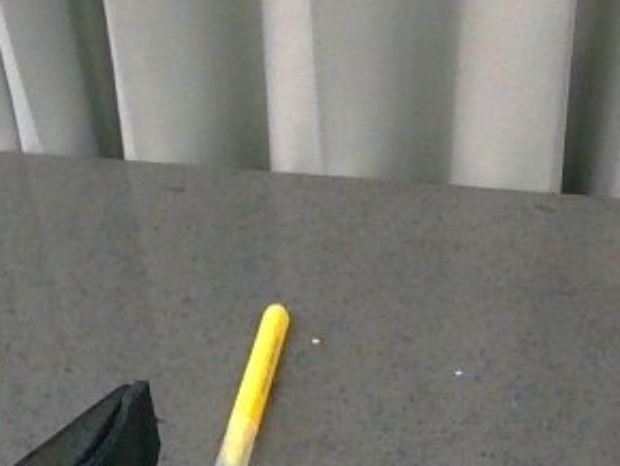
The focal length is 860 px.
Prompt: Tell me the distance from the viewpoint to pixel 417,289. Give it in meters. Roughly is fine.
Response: roughly 0.55 meters

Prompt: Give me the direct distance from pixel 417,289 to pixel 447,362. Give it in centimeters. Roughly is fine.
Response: roughly 7 centimeters

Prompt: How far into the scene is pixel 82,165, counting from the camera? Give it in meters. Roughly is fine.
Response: roughly 0.71 meters

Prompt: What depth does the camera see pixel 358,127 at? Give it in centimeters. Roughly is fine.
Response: roughly 67 centimeters

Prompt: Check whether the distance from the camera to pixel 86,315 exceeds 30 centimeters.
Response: yes

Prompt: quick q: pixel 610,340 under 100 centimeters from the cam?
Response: yes

